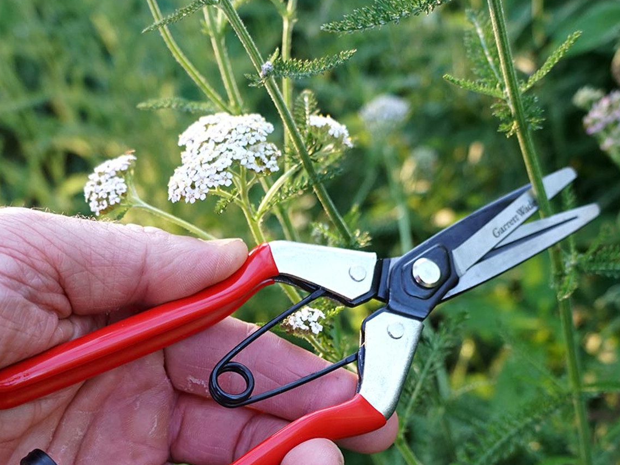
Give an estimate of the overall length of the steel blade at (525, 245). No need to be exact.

close to 2 inches

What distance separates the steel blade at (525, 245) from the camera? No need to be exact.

Its depth is about 13 inches.

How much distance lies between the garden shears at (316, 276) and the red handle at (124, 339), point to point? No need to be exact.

Close to 2 inches.

